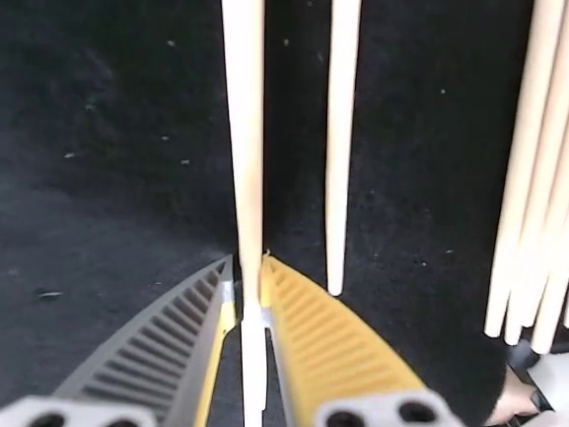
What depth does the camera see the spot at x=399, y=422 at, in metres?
The depth is 0.073 m.

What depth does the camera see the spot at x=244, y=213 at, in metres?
The depth is 0.123 m.

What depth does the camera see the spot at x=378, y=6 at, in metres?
The depth is 0.103 m.

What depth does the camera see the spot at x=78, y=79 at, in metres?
The depth is 0.104 m.

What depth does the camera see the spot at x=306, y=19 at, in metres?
The depth is 0.103 m.

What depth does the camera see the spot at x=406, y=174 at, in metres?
The depth is 0.126 m.

